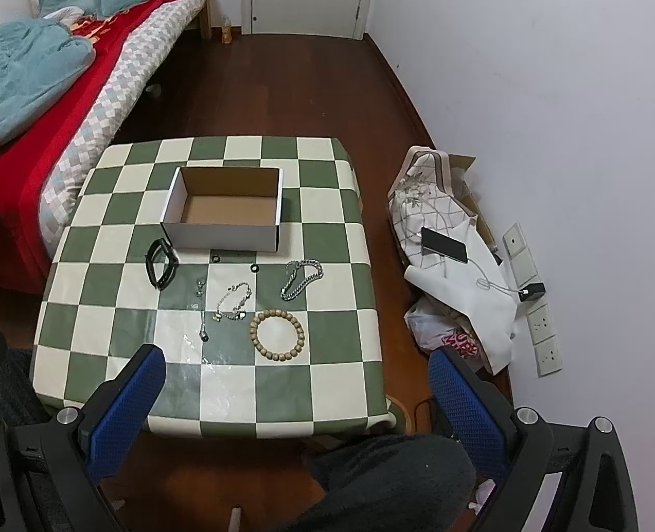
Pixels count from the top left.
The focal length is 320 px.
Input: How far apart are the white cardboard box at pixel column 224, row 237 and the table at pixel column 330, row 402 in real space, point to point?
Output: About 290 mm
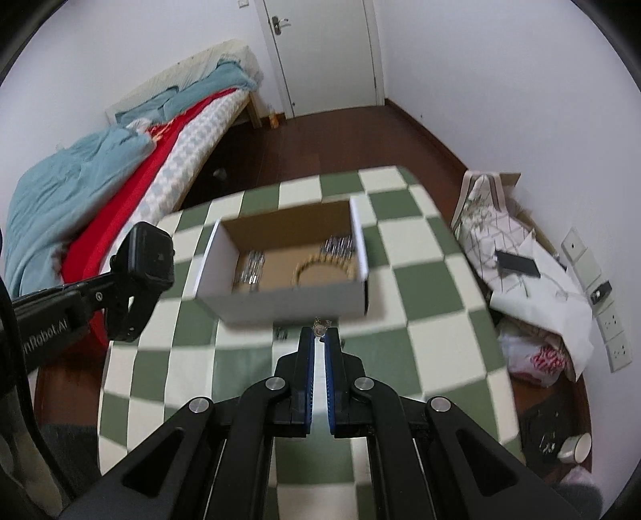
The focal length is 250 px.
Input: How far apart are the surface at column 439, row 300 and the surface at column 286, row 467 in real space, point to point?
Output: About 250 mm
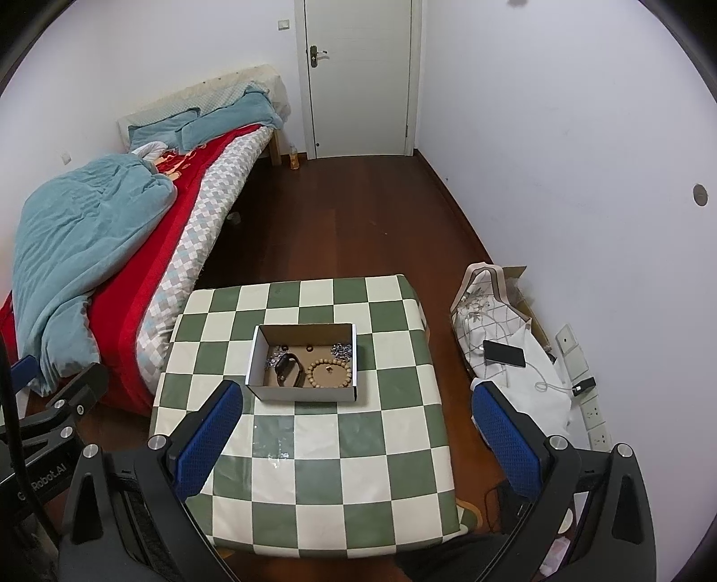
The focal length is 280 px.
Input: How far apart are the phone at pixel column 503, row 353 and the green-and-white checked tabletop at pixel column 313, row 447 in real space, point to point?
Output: About 661 mm
